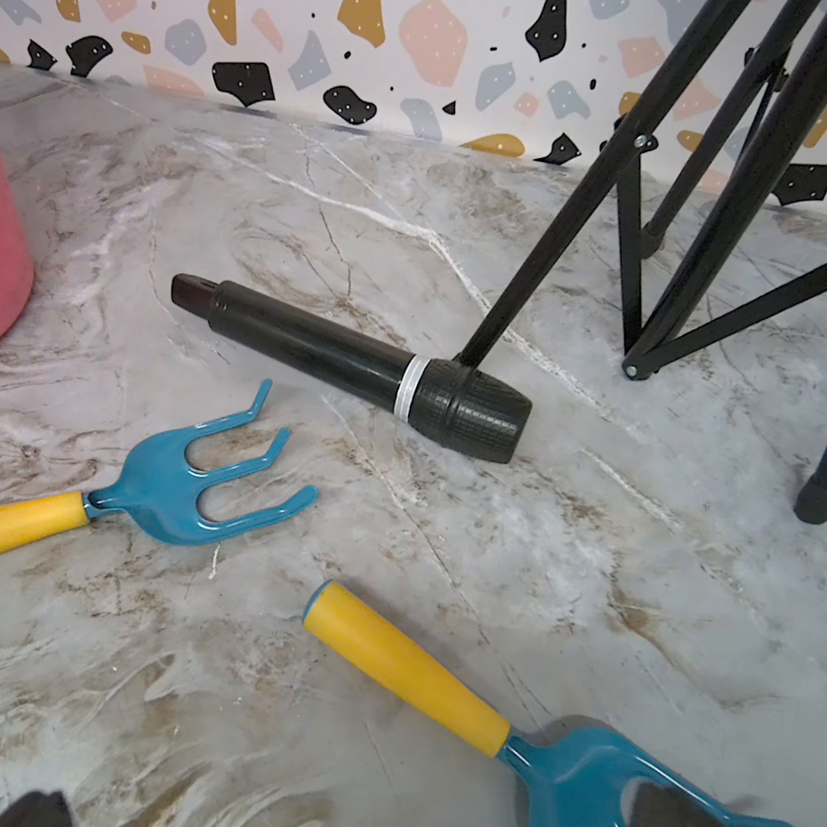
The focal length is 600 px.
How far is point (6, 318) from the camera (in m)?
0.365
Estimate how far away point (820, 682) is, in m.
0.295
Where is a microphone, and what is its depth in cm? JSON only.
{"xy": [348, 364], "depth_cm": 34.7}
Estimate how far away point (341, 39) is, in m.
0.510
